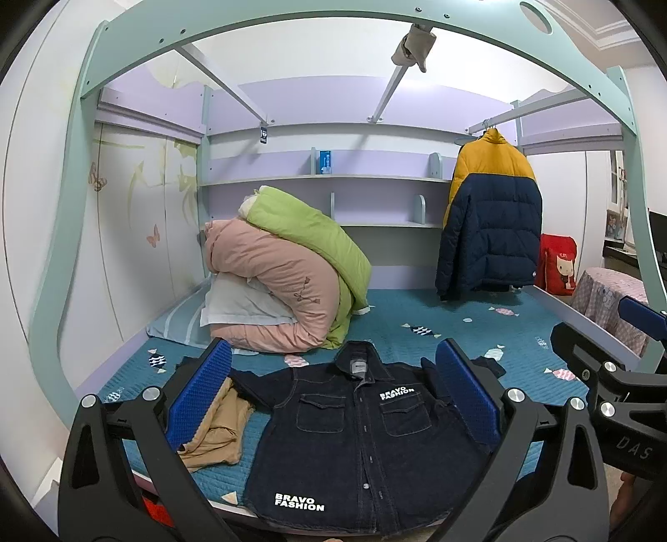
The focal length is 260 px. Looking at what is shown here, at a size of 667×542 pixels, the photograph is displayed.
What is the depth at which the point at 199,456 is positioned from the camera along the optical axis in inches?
14.45

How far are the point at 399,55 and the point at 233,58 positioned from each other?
1218 millimetres

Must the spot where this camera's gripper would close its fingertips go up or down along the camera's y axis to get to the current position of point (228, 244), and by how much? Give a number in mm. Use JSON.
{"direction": "up", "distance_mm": 116}

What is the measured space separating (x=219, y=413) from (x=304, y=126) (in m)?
1.338

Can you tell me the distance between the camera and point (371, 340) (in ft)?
3.088

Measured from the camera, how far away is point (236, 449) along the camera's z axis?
16.53 inches

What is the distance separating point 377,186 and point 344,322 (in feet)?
2.319

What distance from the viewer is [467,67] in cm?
103.9

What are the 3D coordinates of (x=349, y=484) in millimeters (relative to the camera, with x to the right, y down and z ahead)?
(32, 438, 377)

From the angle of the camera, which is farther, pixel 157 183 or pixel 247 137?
pixel 247 137

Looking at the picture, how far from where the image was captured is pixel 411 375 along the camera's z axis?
72.4cm

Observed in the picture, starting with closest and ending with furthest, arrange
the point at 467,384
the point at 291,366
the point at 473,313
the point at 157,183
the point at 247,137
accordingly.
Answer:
1. the point at 467,384
2. the point at 291,366
3. the point at 157,183
4. the point at 473,313
5. the point at 247,137

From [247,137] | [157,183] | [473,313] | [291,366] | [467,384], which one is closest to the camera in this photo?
[467,384]

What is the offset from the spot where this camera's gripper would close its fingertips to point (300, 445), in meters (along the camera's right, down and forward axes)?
(-0.076, 0.371, 0.348)

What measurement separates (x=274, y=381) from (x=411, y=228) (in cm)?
105.7

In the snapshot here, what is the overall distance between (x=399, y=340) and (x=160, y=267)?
3.483ft

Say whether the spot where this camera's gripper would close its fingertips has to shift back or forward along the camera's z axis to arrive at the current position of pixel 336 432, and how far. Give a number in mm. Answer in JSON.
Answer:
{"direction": "forward", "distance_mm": 392}

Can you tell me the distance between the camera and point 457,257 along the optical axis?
1.053 metres

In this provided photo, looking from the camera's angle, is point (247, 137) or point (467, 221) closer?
point (467, 221)

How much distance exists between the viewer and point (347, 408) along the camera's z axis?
60.2 cm

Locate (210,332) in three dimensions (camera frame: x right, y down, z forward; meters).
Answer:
(-0.444, 0.232, 0.822)

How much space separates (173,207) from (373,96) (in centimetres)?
116.3

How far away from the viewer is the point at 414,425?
52.0 centimetres

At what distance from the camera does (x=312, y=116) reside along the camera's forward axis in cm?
117.7

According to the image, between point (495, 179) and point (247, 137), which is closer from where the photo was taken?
point (495, 179)

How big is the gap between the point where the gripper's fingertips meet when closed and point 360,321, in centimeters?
99.4

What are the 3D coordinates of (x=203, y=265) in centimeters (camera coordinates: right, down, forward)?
(-75.9, -1.2, 134.9)
